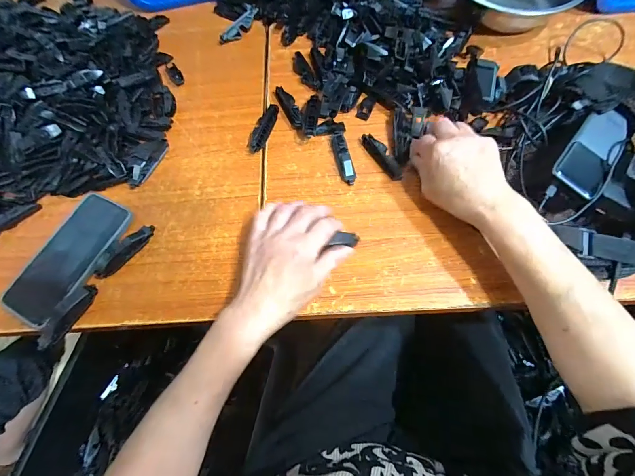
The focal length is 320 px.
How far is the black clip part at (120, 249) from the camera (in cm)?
38.3
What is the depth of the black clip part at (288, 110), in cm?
46.0
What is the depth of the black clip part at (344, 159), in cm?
42.2
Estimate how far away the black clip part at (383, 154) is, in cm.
42.0
